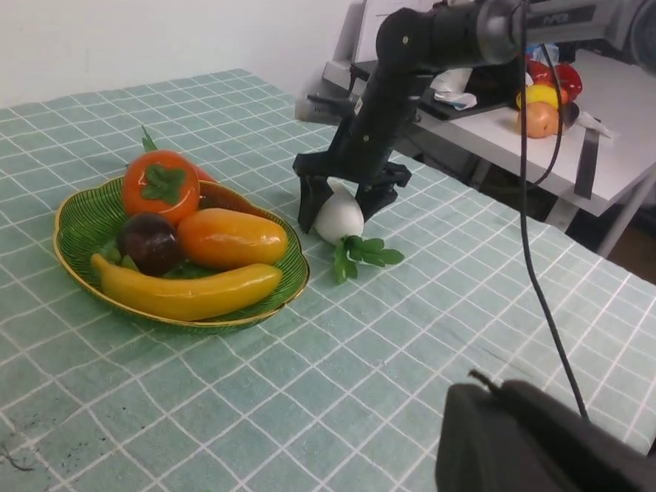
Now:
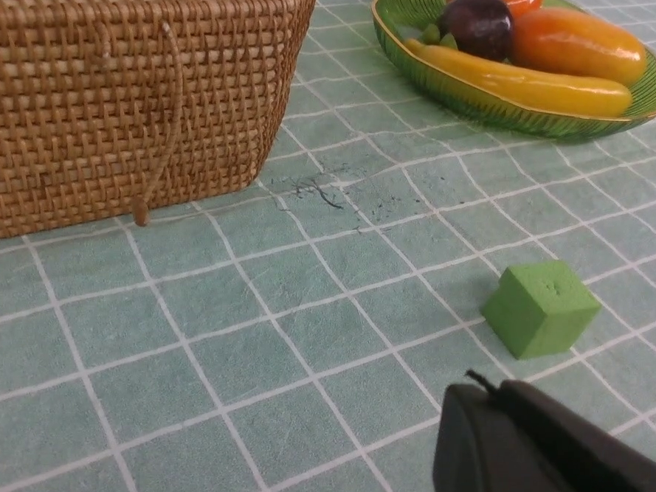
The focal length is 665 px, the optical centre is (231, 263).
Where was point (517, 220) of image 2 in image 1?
[190, 431]
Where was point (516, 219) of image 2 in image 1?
[190, 429]
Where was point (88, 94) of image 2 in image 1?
out of view
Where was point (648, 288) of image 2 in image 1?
[293, 469]
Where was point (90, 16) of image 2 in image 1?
out of view
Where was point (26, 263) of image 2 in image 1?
out of view
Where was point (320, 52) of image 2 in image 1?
[12, 282]
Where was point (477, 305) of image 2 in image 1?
out of view
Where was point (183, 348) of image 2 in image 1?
out of view
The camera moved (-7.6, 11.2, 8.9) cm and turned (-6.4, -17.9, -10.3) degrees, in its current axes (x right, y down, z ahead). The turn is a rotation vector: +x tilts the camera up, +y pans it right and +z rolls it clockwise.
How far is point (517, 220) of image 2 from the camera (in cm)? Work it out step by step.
Same point in image 1: (190, 431)
Lens distortion: small
Corrected for the turn = (190, 431) rotated by (6.4, 17.9, 10.3) degrees = (376, 365)
Disparity in y = 365 - 220 = 145 px
Pixels from centre = 365 - 263 = 102 px
Depth = (focal length * move down - pixels from centre * move ahead) / disparity = (665 * 11.2 - 102 * 8.9) / 145 = (7448 - 907.8) / 145 = 6540.2 / 145 = 45.1 cm
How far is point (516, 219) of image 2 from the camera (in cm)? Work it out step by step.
Same point in image 1: (190, 429)
Lens distortion: small
Corrected for the turn = (190, 429) rotated by (6.4, 17.9, 10.3) degrees = (376, 364)
Disparity in y = 364 - 219 = 145 px
Pixels from centre = 364 - 263 = 101 px
Depth = (focal length * move down - pixels from centre * move ahead) / disparity = (665 * 11.2 - 101 * 8.9) / 145 = (7448 - 898.9) / 145 = 6549.1 / 145 = 45.2 cm
